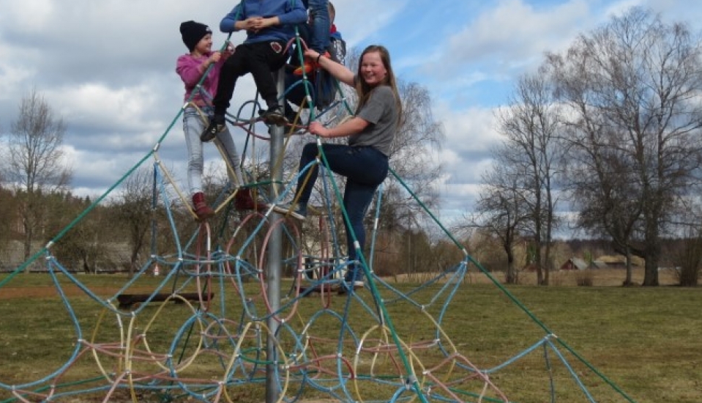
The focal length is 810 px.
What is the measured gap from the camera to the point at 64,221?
147 ft

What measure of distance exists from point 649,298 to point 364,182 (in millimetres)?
17837

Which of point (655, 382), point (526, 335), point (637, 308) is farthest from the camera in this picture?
point (637, 308)

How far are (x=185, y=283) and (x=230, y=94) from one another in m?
1.36

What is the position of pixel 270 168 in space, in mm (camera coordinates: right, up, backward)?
(-432, 175, -4338)

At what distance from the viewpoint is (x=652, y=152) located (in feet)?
90.4

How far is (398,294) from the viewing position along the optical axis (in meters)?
4.70

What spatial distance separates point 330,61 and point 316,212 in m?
0.99

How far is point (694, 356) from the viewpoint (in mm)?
10143

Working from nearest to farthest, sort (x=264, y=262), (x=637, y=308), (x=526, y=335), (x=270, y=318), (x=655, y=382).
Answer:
(x=270, y=318), (x=264, y=262), (x=655, y=382), (x=526, y=335), (x=637, y=308)

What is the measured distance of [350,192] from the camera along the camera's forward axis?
426cm

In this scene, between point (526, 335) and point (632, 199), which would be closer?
point (526, 335)

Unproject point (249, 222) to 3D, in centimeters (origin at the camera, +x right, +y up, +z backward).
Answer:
(-65, -13, -522)

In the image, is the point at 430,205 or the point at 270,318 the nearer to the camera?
the point at 270,318

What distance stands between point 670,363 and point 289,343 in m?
4.38

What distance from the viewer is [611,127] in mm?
27897

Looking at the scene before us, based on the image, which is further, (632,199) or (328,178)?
(632,199)

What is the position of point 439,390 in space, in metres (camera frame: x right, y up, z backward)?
(0.74, -1.59, -6.98)

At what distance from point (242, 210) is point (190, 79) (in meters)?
0.82

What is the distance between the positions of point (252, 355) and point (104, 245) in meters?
40.2

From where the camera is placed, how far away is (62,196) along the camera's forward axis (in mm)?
46409

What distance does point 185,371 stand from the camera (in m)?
8.31

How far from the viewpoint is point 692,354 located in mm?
10341
